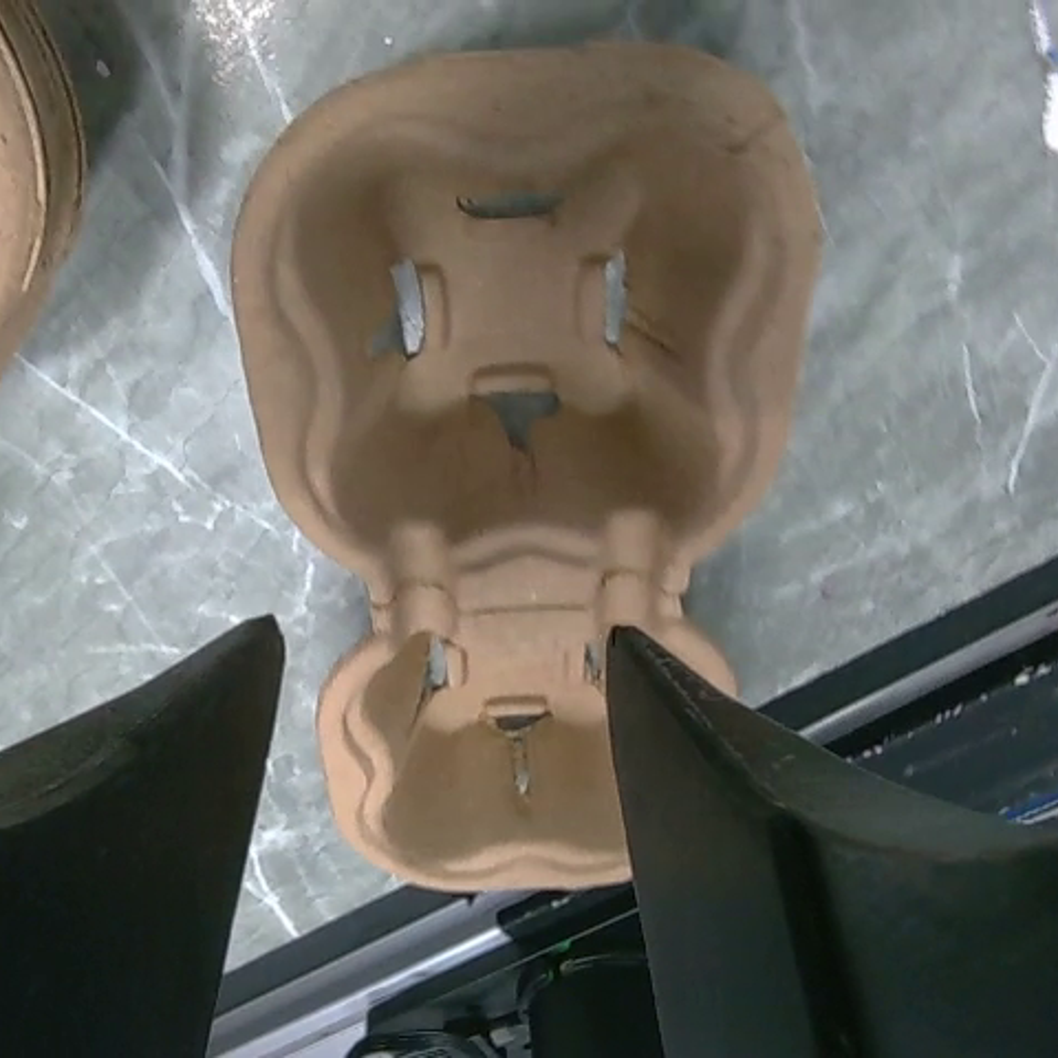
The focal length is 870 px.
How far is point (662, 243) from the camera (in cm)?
17.5
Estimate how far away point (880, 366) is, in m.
0.212
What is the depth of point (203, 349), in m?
0.203
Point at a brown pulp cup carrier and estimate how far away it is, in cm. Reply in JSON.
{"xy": [594, 214], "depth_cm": 18.5}
